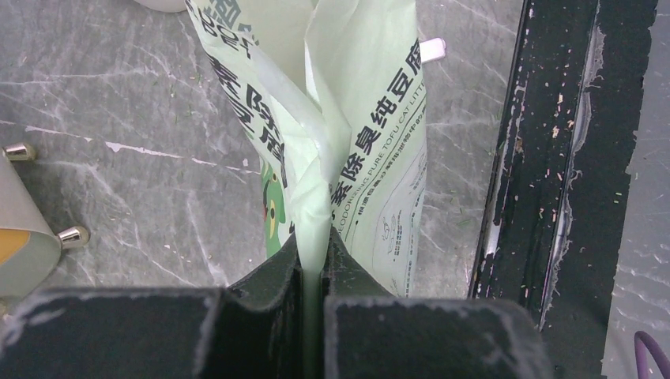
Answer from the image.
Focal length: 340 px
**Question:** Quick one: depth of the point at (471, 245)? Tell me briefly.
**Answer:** Somewhere near 337 mm.

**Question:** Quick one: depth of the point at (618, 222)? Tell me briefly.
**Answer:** Somewhere near 316 mm.

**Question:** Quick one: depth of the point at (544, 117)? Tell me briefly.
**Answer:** Somewhere near 336 mm.

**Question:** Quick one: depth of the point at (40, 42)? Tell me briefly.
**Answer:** Somewhere near 422 mm.

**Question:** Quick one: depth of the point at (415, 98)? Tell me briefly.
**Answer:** Somewhere near 154 mm.

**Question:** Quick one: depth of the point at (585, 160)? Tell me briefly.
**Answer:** Somewhere near 325 mm.

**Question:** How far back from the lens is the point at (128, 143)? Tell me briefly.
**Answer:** Roughly 395 mm.

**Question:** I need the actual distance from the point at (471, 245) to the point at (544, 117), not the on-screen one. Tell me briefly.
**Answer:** Around 147 mm, point to point.

